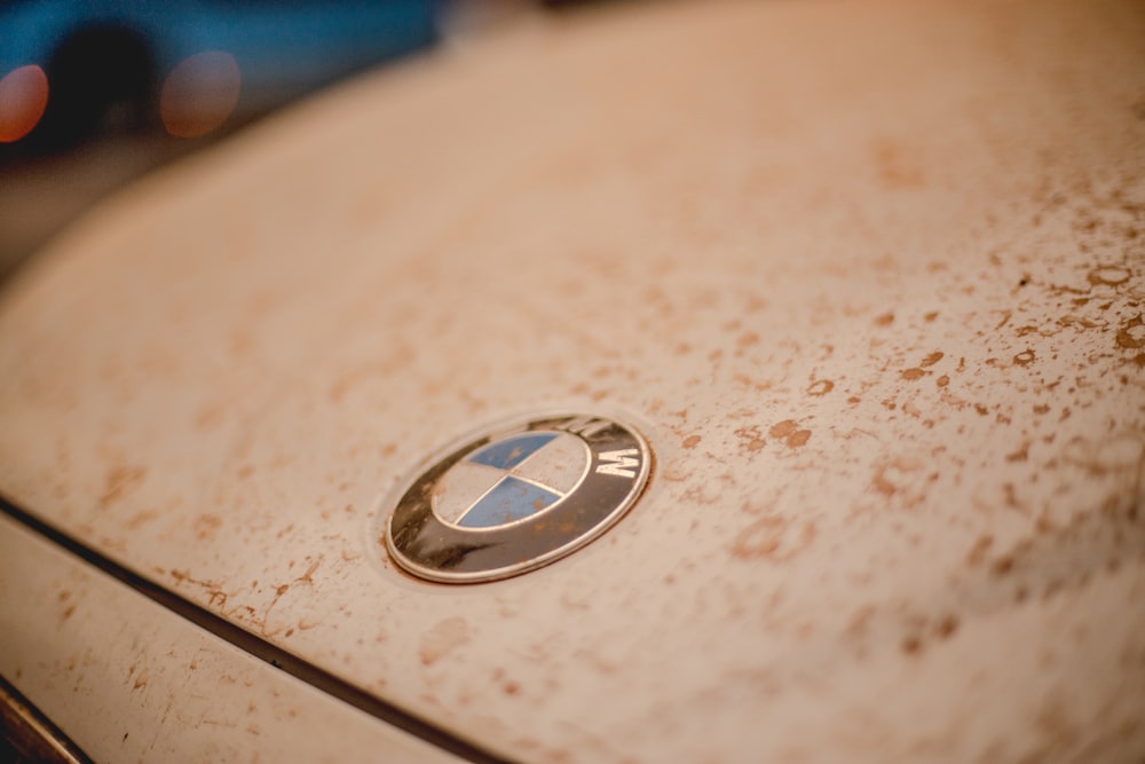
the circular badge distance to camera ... 22.9 centimetres
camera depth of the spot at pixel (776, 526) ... 20.2 centimetres
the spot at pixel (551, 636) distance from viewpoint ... 19.6 centimetres
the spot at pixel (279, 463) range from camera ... 28.3 centimetres
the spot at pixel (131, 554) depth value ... 26.4 centimetres
